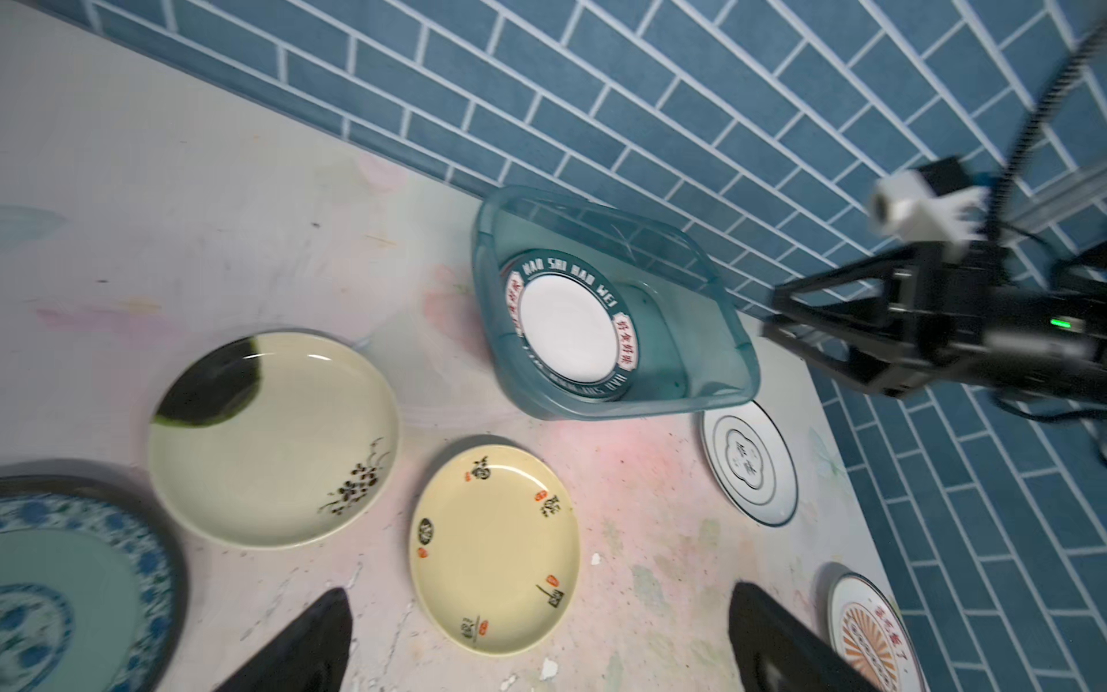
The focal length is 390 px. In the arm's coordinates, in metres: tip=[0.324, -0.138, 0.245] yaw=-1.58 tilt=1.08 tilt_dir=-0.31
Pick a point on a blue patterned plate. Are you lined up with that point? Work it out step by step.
Blue patterned plate: at (94, 585)
Going straight down, the gripper lands at: (375, 608)
Offset right in the picture ≈ -0.152 m
Offset up in the picture ≈ 0.010 m
Picture right, in the arm's axes = (cos(yaw), sin(yaw)) = (cos(-1.58), sin(-1.58)) = (-0.009, -1.000)
Picture up, in the arm's axes = (-sin(yaw), cos(yaw)) = (1.000, -0.009)
Move = offset right × picture right + offset up × picture up = -0.152 × (-0.009, -1.000) + 0.010 × (1.000, -0.009) = (0.011, 0.152) m
Target = tip + move = (0.324, -0.138) + (0.011, 0.152) = (0.335, 0.014) m
Length of the move = √(0.011² + 0.152²) = 0.152 m
Lined up (within 0.02 m)? 0.152 ≥ 0.02, so no
